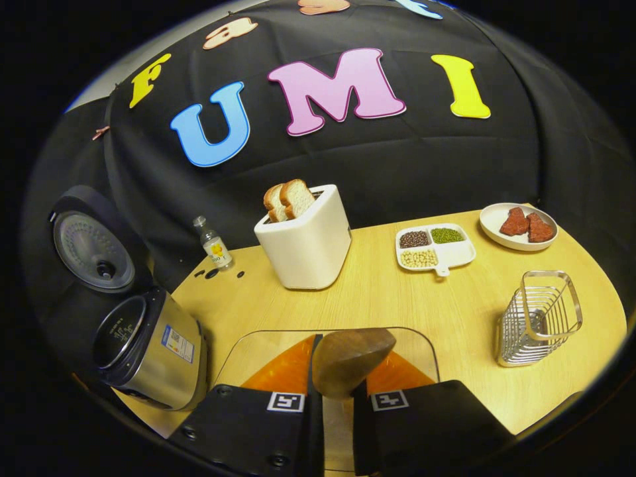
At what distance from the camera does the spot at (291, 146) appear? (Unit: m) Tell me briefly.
Around 0.559 metres.
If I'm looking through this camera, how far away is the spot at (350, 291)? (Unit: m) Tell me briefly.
0.371 metres or so.
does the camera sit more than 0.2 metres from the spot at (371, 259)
yes
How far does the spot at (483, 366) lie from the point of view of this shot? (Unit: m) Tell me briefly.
About 0.150 metres from the camera.
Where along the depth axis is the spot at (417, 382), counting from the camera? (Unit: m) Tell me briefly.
It's 0.067 metres away.
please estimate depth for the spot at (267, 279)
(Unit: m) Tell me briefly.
Roughly 0.488 metres.
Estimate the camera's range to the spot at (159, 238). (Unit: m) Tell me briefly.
I'd say 0.771 metres.
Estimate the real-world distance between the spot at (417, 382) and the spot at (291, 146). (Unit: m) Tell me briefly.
Just about 0.632 metres.
